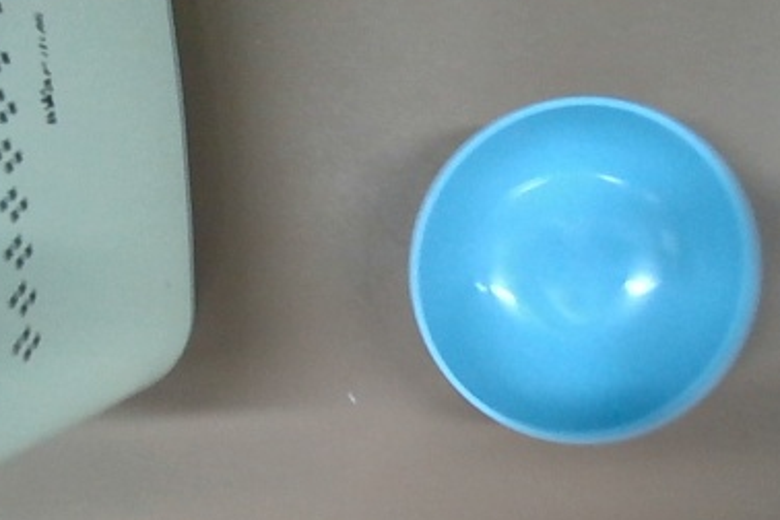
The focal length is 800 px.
narrower than 180 mm, the blue bowl?
Answer:
Yes.
Please tell me the depth of the blue bowl as seen from the camera. [millimetres]
Answer:
About 333 mm.
